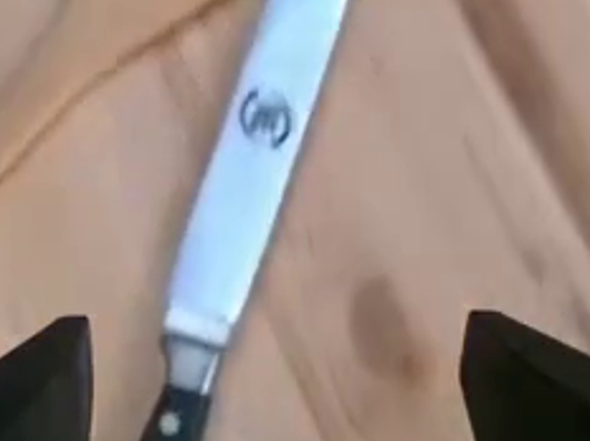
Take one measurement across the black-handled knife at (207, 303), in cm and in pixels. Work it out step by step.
Actual size ≈ 2.3 cm
Endpoints: (171, 292), (241, 314)
Size in the image = √((241 - 171)² + (314 - 292)²) = 73 px
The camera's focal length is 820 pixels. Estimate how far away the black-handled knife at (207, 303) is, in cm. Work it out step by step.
Depth = focal length · actual size / size in the image = 820 · 2.3 / 73 = 25.8 cm
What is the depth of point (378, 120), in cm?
26.4
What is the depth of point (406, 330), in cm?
24.9
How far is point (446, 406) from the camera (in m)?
0.242
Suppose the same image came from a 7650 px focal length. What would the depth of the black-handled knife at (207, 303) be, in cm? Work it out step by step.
Depth = focal length · actual size / size in the image = 7650 · 2.3 / 73 = 241.0 cm
